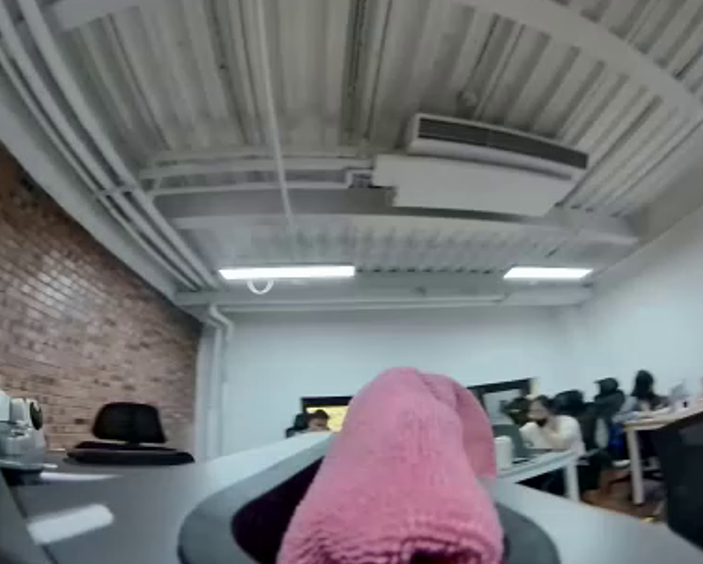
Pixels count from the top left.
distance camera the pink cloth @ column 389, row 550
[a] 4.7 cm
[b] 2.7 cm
[a] 4.7 cm
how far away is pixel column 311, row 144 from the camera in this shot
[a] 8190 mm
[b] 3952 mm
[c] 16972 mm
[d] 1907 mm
[d] 1907 mm
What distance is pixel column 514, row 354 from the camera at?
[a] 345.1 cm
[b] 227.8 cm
[a] 345.1 cm
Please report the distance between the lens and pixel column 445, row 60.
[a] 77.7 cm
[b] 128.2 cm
[b] 128.2 cm
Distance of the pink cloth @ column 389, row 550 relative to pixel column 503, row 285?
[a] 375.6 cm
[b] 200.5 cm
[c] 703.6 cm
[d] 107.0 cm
[a] 375.6 cm
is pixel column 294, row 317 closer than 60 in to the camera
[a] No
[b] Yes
[a] No
